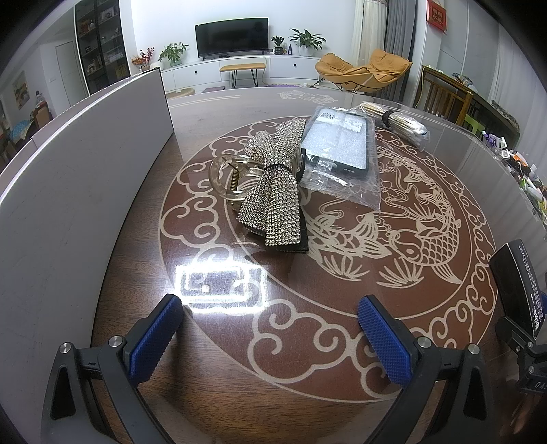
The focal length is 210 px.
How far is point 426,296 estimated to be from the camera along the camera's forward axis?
0.344ft

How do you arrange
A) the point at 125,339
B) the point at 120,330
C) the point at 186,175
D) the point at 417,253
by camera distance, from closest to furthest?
the point at 125,339, the point at 120,330, the point at 417,253, the point at 186,175

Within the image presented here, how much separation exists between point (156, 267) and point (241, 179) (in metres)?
0.10

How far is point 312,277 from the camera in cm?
11.7

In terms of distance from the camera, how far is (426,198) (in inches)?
6.31

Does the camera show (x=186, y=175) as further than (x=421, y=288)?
Yes

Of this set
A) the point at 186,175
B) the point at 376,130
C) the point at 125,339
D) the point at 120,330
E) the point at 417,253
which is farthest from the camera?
the point at 376,130

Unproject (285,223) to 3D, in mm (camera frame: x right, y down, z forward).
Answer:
(8, -5, 99)

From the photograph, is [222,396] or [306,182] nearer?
[222,396]

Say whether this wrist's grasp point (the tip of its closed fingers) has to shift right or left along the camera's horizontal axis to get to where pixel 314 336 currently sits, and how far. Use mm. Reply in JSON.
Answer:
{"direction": "right", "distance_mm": 23}

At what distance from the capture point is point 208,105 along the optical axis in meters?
0.30

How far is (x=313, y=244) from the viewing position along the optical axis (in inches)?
5.14

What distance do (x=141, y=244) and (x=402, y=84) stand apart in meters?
2.76

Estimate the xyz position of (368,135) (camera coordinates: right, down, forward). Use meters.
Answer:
(0.116, -0.116, 0.208)

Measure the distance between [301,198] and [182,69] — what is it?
8.724 feet

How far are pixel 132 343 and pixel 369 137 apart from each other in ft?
0.88

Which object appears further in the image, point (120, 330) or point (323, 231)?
point (323, 231)

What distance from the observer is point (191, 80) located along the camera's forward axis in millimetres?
1871

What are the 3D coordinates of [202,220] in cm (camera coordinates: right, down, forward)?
(-4.6, -1.0, 14.3)

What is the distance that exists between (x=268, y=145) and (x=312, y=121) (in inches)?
6.00

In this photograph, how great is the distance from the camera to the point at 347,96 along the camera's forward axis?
13.90 inches

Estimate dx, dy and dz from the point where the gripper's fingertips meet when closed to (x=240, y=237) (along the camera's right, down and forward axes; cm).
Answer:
(-1.8, -3.3, 0.4)

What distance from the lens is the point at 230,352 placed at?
0.302ft

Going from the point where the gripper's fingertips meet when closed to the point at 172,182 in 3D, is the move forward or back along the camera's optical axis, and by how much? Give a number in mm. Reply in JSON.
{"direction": "forward", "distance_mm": 40}

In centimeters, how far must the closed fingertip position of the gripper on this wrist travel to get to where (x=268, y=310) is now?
2.5

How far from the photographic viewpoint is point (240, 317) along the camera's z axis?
0.339 ft

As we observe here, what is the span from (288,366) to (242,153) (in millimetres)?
181
